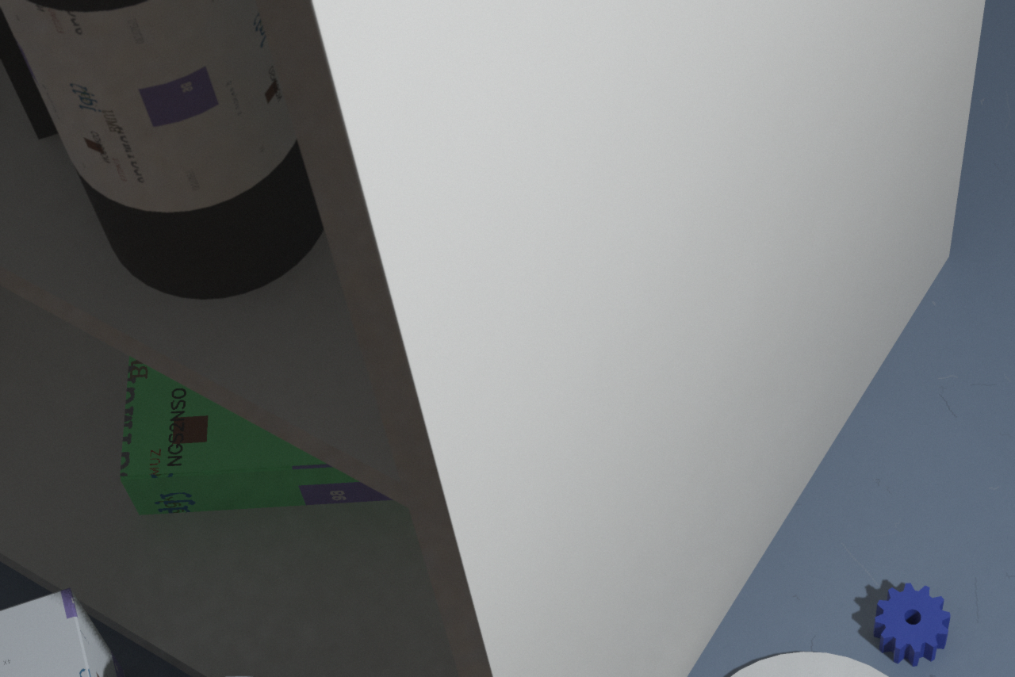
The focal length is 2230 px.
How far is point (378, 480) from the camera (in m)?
0.538
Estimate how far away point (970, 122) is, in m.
0.942
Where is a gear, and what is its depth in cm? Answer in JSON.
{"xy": [911, 624], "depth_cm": 83.0}
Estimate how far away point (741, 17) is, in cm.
55.1
